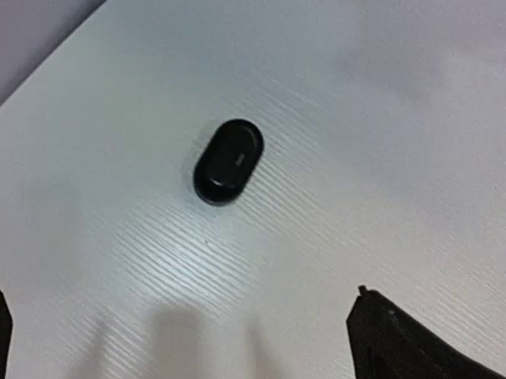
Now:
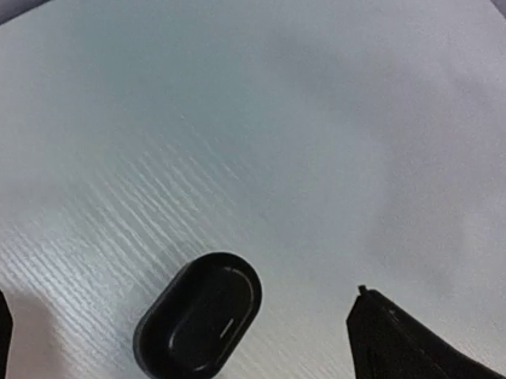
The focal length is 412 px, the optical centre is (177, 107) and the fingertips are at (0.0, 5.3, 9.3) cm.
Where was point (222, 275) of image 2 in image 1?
[234, 130]
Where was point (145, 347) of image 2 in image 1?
[197, 180]
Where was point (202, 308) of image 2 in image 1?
[224, 150]
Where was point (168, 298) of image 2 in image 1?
[204, 150]
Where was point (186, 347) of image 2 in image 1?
[219, 174]
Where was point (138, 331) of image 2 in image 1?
[192, 172]
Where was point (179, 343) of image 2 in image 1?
[214, 173]
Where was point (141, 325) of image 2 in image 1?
[193, 169]
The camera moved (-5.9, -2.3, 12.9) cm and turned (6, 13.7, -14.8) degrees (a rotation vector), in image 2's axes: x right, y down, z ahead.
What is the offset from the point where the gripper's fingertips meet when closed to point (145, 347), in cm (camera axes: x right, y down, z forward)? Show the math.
Match in image 1: (197, 180)
Lens distortion: too large to triangulate
Depth ~ 14.7 cm
Right of the camera ~ -1.3 cm
Down from the camera ~ 9.7 cm
Offset = (right, down, depth) - fingertips = (-1.3, 9.7, 14.7) - (0.0, 5.3, 9.3) = (-1.3, 4.4, 5.4) cm
Between the fingers? no
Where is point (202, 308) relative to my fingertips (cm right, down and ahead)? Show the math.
Match in image 1: (224, 150)
Lens distortion: too large to triangulate
Depth ~ 15.7 cm
Right of the camera ~ 1.0 cm
Down from the camera ~ 8.3 cm
Offset = (right, down, depth) - fingertips = (1.0, 8.3, 15.7) - (0.0, 5.3, 9.3) = (1.0, 3.0, 6.4) cm
Between the fingers? no
